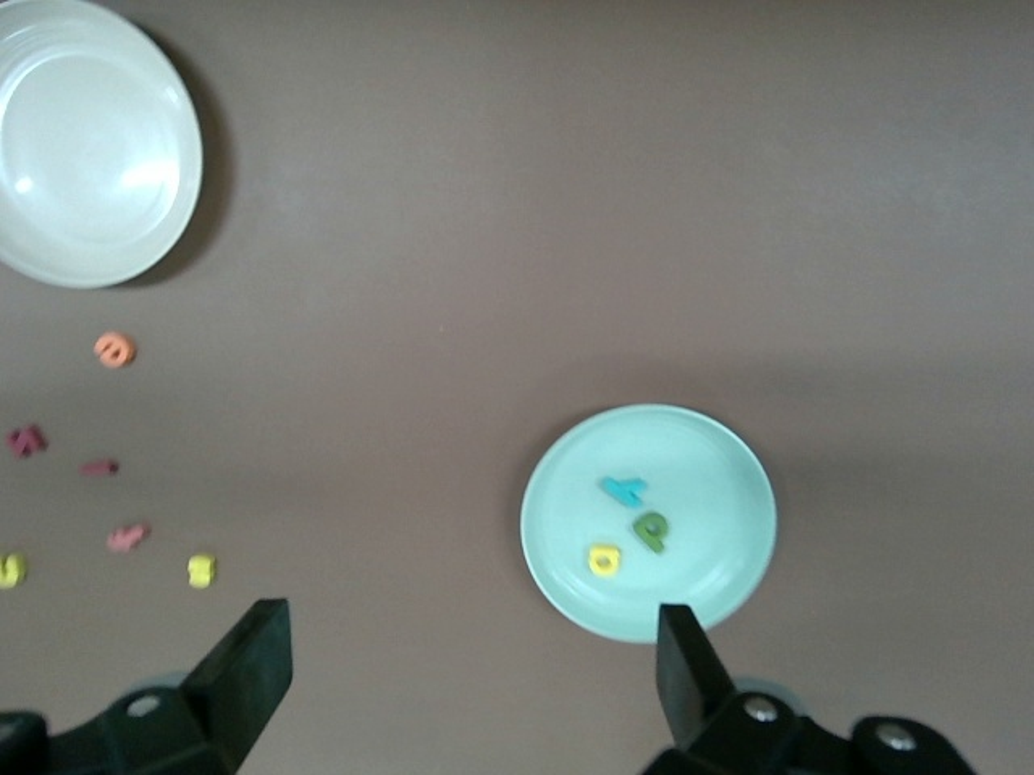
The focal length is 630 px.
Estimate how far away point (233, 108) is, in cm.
46.6
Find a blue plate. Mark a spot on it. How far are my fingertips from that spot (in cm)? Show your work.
Where the fingertips would meet: pixel (479, 617), depth ≈ 16.4 cm
Blue plate: pixel (648, 509), depth ≈ 50.8 cm
Forward = object depth - fingertip depth = 50.8 - 16.4 = 34.4 cm
Right of the fingertips ≈ 11.4 cm
Down from the fingertips ≈ 3.7 cm
Total distance = √(forward² + right² + down²) = √(34.4² + 11.4² + 3.7²) = 36.4 cm
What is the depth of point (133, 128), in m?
0.47
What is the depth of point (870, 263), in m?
0.47
